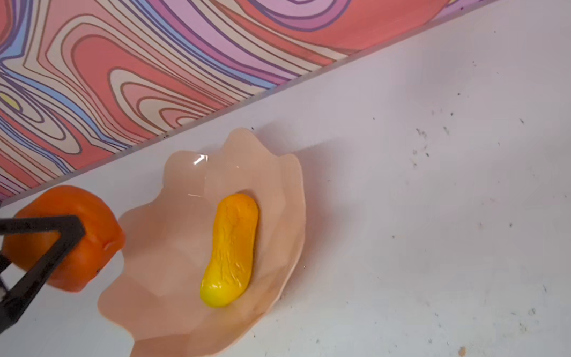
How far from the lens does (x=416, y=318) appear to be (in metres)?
0.297

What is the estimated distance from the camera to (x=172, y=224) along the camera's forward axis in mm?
465

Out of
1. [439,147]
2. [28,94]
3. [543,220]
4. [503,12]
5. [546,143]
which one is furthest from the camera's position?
[28,94]

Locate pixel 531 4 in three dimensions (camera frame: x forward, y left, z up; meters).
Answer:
(0.423, -0.293, 0.192)

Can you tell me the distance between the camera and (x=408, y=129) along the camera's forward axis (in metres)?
0.413

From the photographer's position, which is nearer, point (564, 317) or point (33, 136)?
point (564, 317)

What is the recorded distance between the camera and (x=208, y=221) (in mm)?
465

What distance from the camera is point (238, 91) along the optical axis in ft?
2.017

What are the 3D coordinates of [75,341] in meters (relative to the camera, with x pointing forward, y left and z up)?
(0.488, 0.269, -0.202)

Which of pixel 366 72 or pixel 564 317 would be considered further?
pixel 366 72

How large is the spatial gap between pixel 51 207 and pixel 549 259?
1.304 ft

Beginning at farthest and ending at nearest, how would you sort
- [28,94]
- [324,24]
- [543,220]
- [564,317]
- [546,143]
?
[28,94] → [324,24] → [546,143] → [543,220] → [564,317]

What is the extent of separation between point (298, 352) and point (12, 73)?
573 millimetres

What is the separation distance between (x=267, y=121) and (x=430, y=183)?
259 mm

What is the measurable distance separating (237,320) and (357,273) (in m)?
0.128

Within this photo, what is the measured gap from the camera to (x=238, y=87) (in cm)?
61.1

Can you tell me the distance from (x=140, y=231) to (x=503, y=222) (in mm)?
401

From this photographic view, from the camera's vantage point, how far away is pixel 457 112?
39.3 cm

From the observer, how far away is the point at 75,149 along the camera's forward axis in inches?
28.21

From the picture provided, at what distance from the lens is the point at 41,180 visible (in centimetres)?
77.9

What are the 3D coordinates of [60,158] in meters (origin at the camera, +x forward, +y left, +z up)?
(0.736, 0.404, 0.027)

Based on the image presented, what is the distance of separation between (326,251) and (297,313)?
6.7 cm

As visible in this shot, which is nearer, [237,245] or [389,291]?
[389,291]
